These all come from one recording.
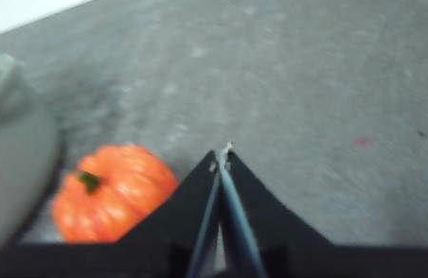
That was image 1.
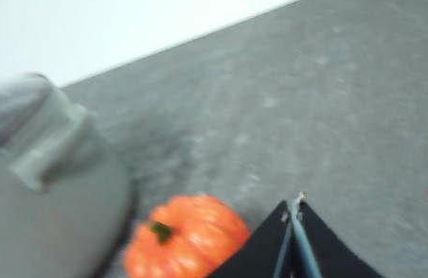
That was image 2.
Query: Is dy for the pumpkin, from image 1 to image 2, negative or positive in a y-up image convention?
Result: Negative.
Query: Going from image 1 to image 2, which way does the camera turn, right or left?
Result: Left.
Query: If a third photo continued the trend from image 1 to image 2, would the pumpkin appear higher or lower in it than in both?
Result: Lower.
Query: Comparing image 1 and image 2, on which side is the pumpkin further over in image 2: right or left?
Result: Right.
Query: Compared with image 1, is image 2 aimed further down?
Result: No.
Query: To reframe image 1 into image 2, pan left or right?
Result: Left.
